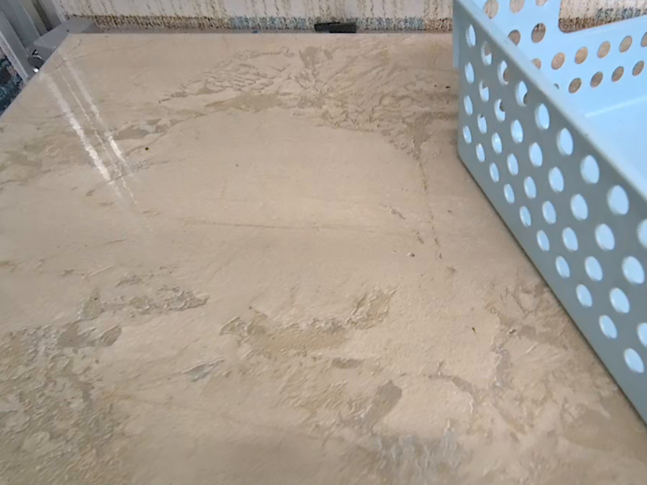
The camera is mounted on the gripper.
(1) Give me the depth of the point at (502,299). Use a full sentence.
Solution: Along the camera's viewing axis, the point at (502,299) is 8.0 inches out.
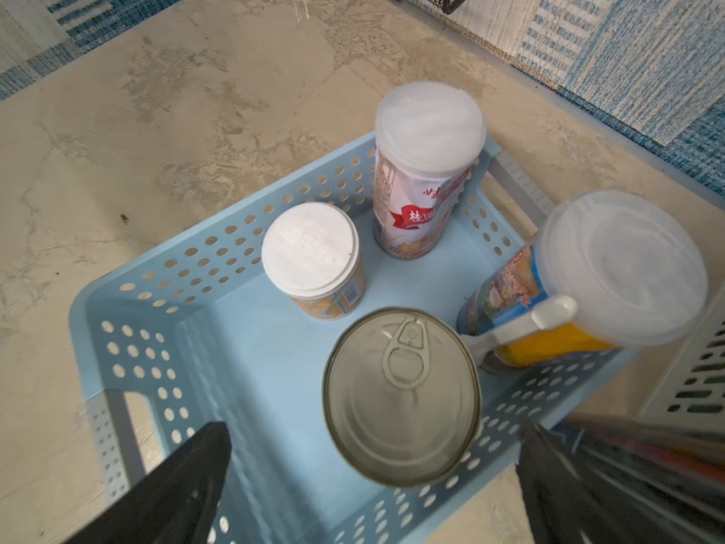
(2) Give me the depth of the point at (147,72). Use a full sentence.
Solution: Along the camera's viewing axis, the point at (147,72) is 15.4 inches out.
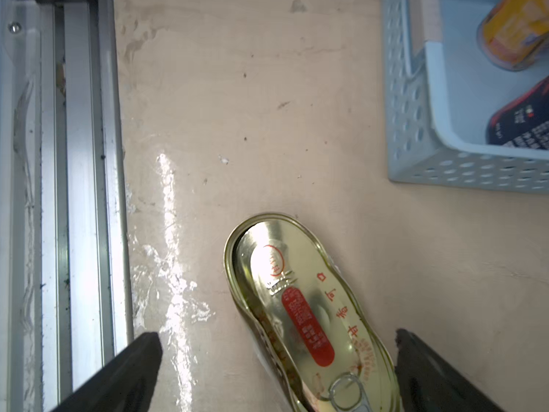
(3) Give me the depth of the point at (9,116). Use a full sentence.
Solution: Along the camera's viewing axis, the point at (9,116) is 8.3 inches out.
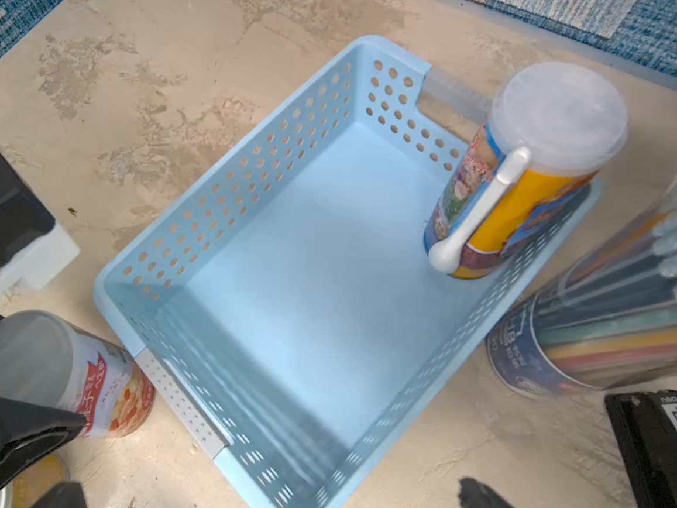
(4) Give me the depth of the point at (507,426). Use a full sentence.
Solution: Along the camera's viewing axis, the point at (507,426) is 12.3 inches out.
